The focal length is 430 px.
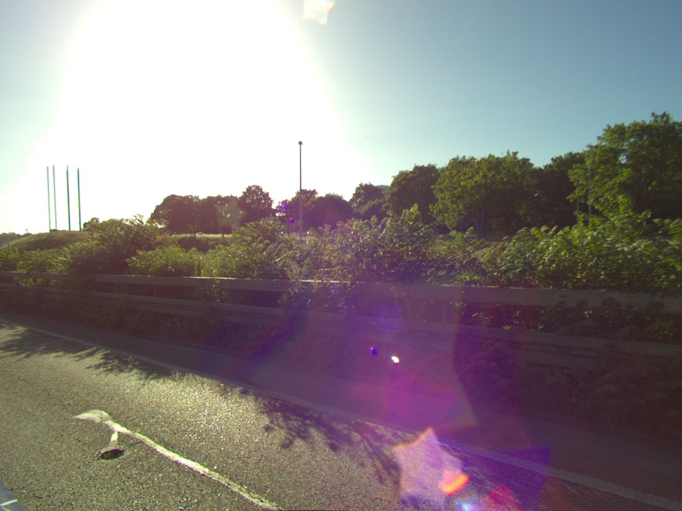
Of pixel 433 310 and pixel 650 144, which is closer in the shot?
pixel 433 310

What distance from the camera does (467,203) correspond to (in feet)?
174

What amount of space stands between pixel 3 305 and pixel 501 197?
49.1m

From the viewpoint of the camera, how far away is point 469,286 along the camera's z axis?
492 cm

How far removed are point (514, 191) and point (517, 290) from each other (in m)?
52.1

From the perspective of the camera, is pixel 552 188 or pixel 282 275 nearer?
pixel 282 275

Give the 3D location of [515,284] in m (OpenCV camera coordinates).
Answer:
(1.85, 0.30, 4.67)

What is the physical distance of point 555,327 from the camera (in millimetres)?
4964

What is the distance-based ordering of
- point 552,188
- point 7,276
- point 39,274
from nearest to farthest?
point 39,274 → point 7,276 → point 552,188

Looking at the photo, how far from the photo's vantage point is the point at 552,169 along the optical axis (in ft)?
269

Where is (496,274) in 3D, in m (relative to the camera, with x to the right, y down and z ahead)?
(1.81, 0.22, 5.10)

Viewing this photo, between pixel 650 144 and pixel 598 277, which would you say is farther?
pixel 650 144

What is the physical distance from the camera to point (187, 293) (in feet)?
27.3

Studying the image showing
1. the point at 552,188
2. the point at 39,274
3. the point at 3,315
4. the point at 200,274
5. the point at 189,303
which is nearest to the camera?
the point at 189,303

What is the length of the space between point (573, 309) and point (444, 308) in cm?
142

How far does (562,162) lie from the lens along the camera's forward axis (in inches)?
3149

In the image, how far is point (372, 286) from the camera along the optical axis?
223 inches

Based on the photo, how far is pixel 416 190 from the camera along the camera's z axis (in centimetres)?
7540

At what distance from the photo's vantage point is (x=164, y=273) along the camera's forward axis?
27.8ft

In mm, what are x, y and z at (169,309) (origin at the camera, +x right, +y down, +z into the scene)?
(-3348, 1032, 8080)

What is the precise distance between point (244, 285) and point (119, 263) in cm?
618

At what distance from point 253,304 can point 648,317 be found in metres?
5.10

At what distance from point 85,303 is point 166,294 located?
119 inches
